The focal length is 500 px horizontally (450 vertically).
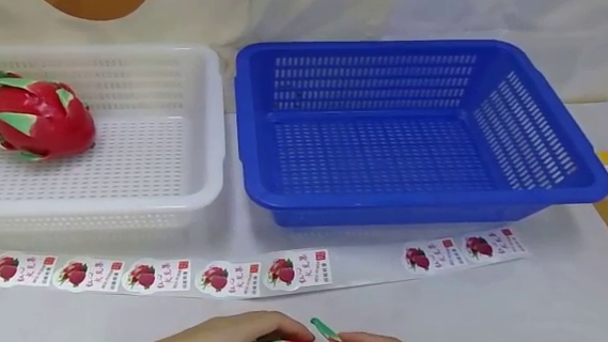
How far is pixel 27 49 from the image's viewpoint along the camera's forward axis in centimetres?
56.1

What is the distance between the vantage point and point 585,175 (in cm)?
51.5

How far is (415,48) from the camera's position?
64.8 cm

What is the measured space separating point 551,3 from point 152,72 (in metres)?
0.477

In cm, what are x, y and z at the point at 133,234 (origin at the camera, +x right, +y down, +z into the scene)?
(-18.2, 7.5, 51.2)

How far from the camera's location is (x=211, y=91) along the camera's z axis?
1.777 feet

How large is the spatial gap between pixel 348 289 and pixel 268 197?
0.467 feet

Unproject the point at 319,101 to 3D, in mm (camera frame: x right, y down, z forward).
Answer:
(18, -102, 664)

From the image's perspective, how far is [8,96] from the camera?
512 millimetres

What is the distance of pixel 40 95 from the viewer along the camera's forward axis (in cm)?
51.3

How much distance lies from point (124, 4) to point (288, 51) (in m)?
0.199

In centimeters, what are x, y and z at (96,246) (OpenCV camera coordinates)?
(-21.9, 8.8, 50.2)

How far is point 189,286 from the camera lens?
0.491 m

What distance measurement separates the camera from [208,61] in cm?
56.9

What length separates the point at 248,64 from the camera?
57.6 cm
